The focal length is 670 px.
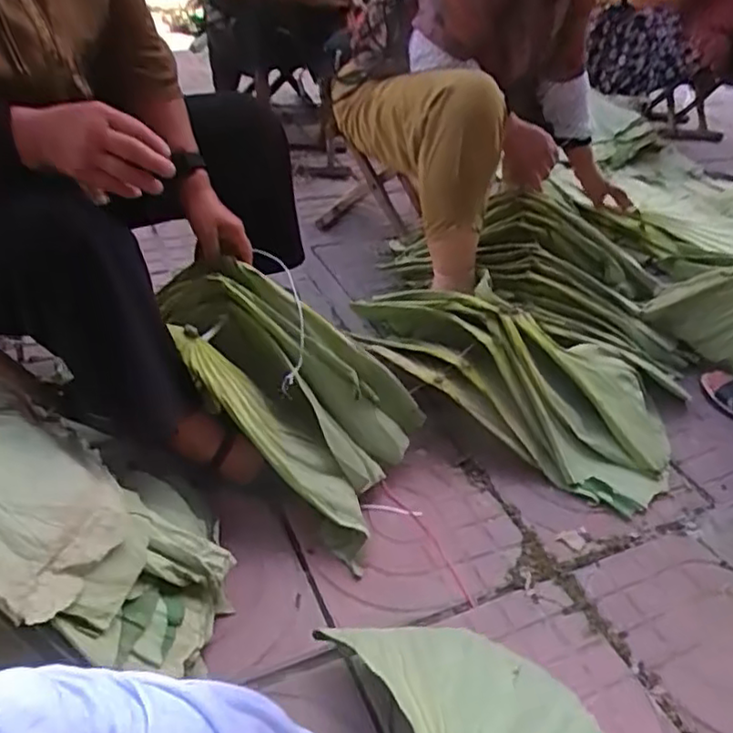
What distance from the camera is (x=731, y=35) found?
84.11 inches

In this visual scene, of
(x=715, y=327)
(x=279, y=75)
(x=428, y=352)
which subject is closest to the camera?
(x=428, y=352)

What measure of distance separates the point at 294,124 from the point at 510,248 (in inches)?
43.07

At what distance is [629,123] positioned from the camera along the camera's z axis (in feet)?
6.606

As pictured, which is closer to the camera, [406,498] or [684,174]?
[406,498]

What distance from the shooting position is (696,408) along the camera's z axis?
1166 mm

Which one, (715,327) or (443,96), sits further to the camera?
(715,327)

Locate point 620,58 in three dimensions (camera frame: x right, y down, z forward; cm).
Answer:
(84.4, -102.3, 222.6)

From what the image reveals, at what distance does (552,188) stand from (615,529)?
101.9cm

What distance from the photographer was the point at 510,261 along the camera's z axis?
1230 mm

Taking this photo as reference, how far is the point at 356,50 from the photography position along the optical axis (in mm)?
1210

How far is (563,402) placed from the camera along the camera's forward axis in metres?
1.015

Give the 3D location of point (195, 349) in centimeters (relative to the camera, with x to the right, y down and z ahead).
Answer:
(-20.6, -2.1, 80.7)

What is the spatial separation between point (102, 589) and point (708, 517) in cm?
81.3

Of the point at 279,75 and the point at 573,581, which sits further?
the point at 279,75

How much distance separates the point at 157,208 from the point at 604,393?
2.329 ft

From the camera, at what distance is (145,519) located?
709 millimetres

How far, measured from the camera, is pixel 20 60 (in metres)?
0.740

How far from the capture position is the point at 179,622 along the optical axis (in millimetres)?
692

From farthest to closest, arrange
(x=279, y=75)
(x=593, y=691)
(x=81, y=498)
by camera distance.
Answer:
(x=279, y=75), (x=593, y=691), (x=81, y=498)

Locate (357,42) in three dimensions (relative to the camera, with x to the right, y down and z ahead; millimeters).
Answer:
(-17, -585, 1209)

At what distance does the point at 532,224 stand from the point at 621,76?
1337mm

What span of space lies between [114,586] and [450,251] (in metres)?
0.812
